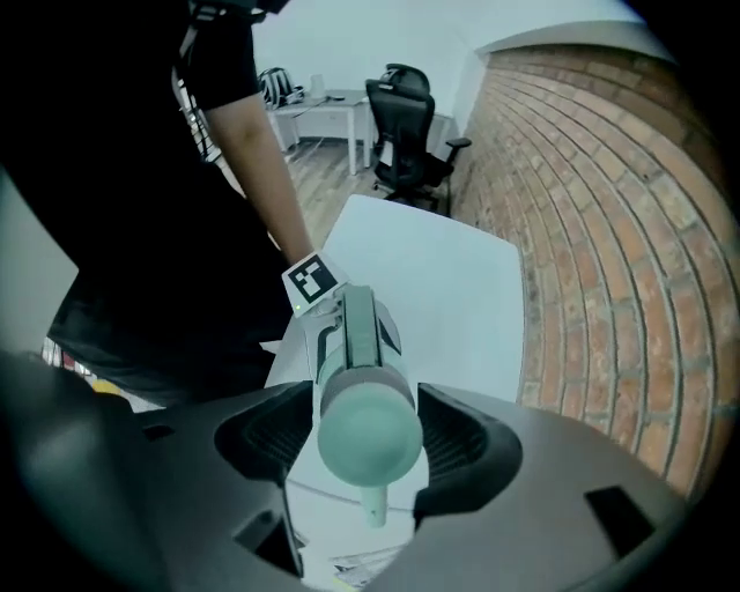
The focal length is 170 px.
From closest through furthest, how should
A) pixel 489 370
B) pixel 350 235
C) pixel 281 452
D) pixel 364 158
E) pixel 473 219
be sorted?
pixel 281 452
pixel 489 370
pixel 350 235
pixel 473 219
pixel 364 158

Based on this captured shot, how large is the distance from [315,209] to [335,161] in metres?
0.894

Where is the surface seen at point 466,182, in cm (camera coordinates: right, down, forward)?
(78.8, -91.8, 109.1)

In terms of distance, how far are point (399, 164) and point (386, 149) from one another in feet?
0.432

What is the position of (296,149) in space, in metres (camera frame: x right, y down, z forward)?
(-0.949, -2.096, 1.894)

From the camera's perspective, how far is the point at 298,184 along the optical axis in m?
1.612

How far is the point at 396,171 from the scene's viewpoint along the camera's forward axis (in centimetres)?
101.7

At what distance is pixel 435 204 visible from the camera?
144.1cm

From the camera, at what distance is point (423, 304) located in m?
0.404

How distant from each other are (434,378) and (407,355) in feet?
0.260

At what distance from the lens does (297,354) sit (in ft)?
1.149

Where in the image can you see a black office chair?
[405, 120]

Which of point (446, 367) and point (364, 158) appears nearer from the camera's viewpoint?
point (446, 367)

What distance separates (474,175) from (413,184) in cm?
45.0

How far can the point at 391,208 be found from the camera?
50.5 cm

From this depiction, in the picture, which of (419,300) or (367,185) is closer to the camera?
(419,300)

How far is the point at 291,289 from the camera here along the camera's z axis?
0.218 metres

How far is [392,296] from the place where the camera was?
16.08 inches
